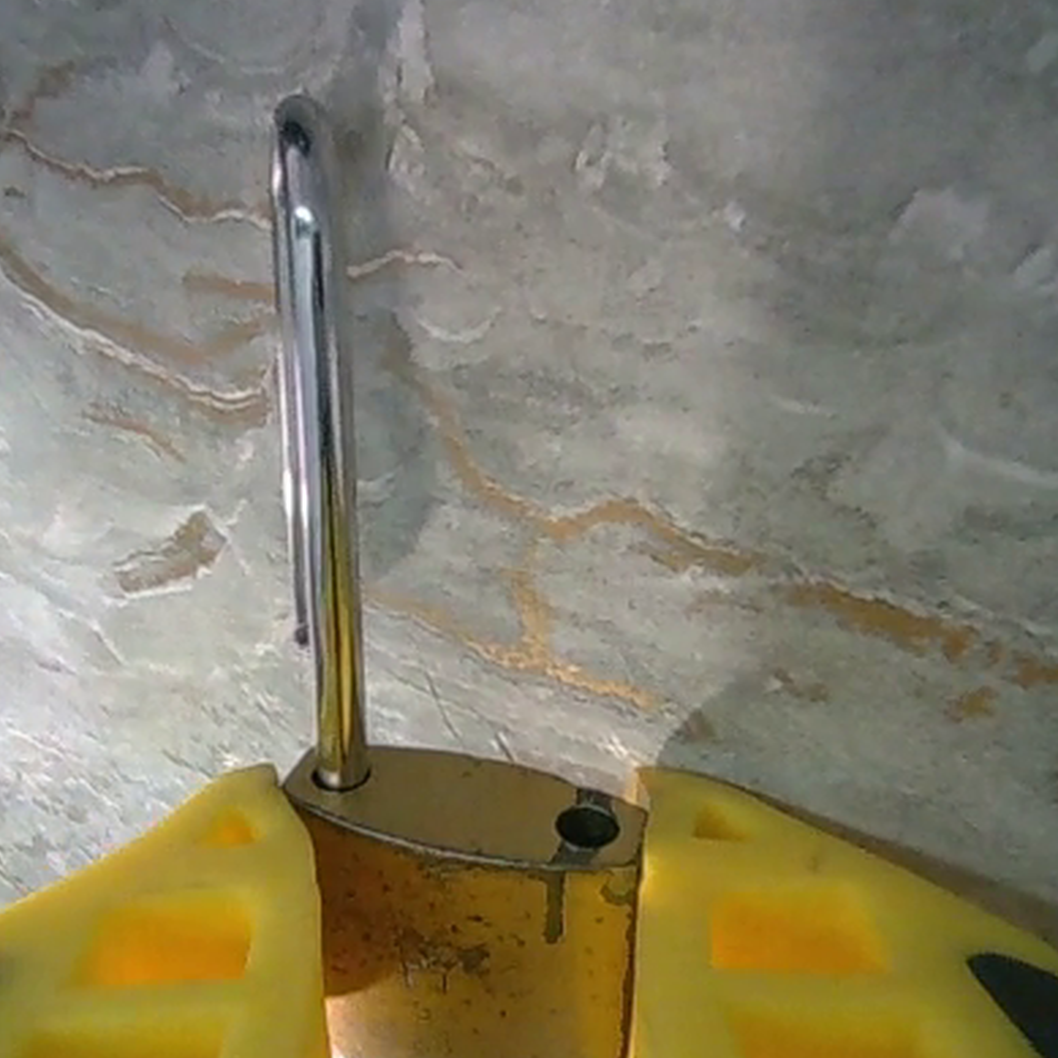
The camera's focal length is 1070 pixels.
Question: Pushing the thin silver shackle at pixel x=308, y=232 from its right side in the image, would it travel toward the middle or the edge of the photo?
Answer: the edge

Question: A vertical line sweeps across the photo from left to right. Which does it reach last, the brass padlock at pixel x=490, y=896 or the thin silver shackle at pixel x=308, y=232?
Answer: the brass padlock

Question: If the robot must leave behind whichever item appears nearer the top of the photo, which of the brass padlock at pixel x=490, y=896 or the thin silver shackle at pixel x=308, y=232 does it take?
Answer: the brass padlock

